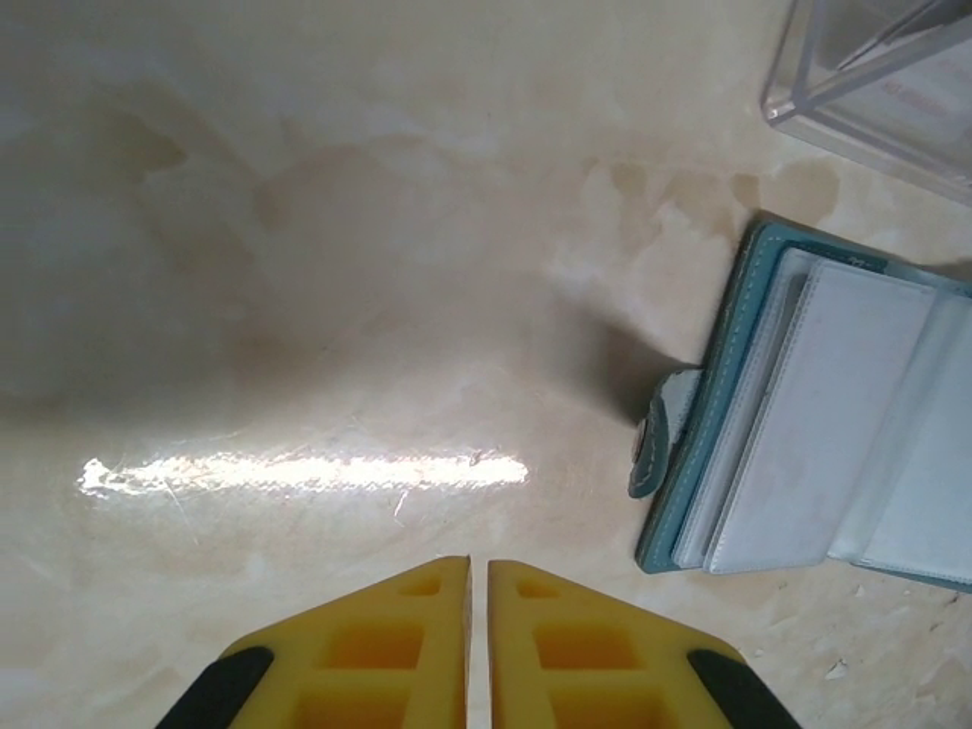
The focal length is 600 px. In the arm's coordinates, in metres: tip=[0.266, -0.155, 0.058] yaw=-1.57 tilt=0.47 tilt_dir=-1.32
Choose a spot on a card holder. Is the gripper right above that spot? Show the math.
Card holder: at (858, 319)
Where the gripper would land: (389, 462)
Offset right in the picture ~ 0.133 m
Offset up in the picture ~ 0.022 m
Picture right, in the arm's axes = (cos(yaw), sin(yaw)) = (cos(-1.57), sin(-1.57)) = (0.001, -1.000)
Picture up, in the arm's axes = (-sin(yaw), cos(yaw)) = (1.000, 0.001)
Move = offset right * picture right + offset up * picture up = 0.133 * (0.001, -1.000) + 0.022 * (1.000, 0.001) = (0.022, -0.133) m
Target = tip + move = (0.266, -0.155) + (0.022, -0.133) = (0.288, -0.288) m
Length of the move = sqrt(0.022**2 + (-0.133)**2) = 0.135 m
Lined up (within 0.02 m)? 0.135 >= 0.02, so no
